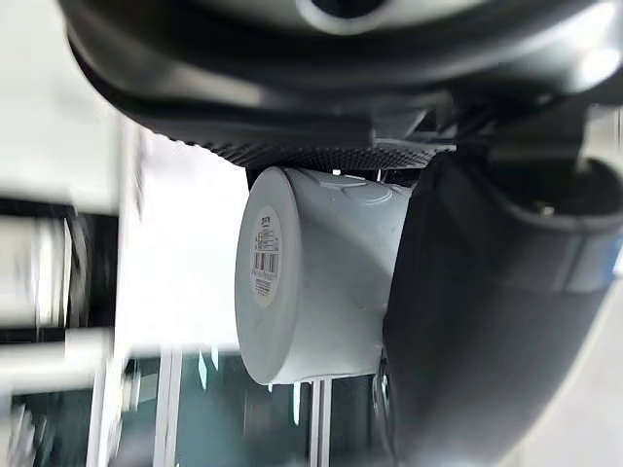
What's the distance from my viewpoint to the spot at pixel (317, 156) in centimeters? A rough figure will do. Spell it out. Eight centimetres
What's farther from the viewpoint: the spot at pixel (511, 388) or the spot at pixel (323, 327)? The spot at pixel (323, 327)
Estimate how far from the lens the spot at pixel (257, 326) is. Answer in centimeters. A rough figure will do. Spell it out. Nine centimetres
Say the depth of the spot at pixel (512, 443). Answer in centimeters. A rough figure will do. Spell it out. Six centimetres
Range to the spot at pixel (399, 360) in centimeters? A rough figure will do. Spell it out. Seven centimetres
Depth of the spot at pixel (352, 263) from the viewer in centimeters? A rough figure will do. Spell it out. Eight centimetres
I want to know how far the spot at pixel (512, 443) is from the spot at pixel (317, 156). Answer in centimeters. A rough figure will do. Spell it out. Eight centimetres
